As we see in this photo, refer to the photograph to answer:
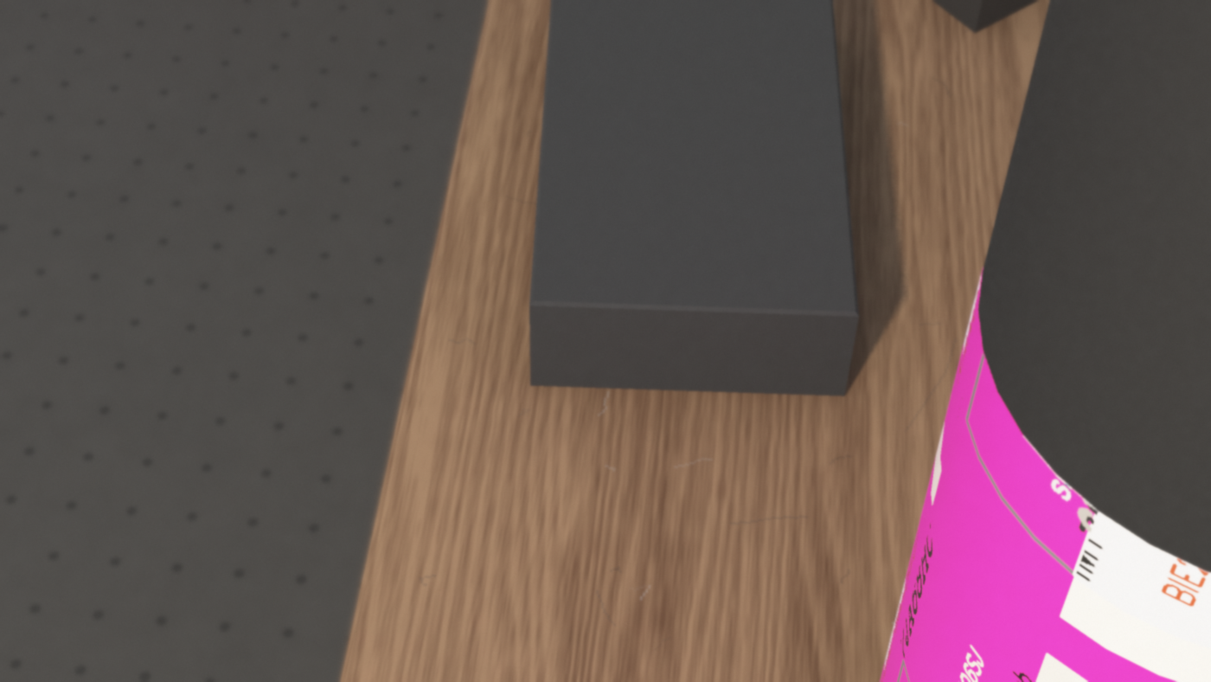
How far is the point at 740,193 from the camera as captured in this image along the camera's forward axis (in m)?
0.465

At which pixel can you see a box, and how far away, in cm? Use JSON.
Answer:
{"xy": [693, 200], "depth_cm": 46.3}

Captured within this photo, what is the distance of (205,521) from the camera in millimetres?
1488

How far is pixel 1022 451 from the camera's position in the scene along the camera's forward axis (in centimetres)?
26.0

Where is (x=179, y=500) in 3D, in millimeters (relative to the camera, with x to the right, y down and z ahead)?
(-335, 126, 1501)

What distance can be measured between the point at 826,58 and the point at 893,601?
15.1 centimetres

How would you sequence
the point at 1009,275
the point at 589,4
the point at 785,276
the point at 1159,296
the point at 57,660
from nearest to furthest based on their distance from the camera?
1. the point at 1159,296
2. the point at 1009,275
3. the point at 785,276
4. the point at 589,4
5. the point at 57,660

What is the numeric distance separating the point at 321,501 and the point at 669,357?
108.4 centimetres

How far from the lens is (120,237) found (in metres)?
1.687

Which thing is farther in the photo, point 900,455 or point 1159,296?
point 900,455

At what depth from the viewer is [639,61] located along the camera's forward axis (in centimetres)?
49.6

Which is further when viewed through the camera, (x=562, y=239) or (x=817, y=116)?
(x=817, y=116)

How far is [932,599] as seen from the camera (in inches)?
12.06

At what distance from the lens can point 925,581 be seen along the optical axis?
12.19 inches

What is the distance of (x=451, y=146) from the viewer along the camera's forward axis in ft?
5.814

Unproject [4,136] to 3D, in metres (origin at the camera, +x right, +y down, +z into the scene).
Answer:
(-0.557, -0.190, 1.769)

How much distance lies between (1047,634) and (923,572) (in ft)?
0.128

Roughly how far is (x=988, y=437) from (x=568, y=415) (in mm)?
198
